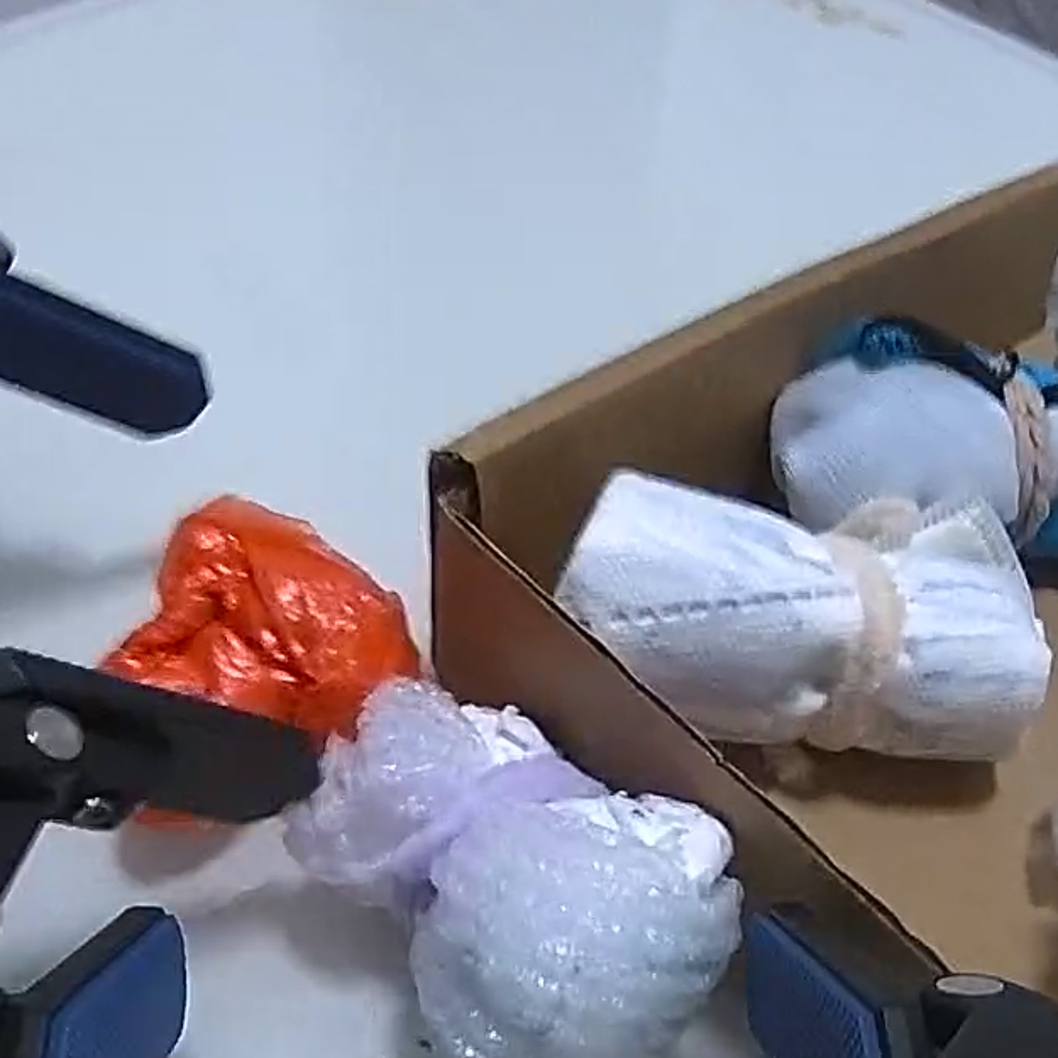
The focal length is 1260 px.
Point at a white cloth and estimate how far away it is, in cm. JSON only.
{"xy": [891, 633], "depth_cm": 19.5}
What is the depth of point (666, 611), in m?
0.196
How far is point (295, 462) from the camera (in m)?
0.276
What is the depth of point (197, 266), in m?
0.328
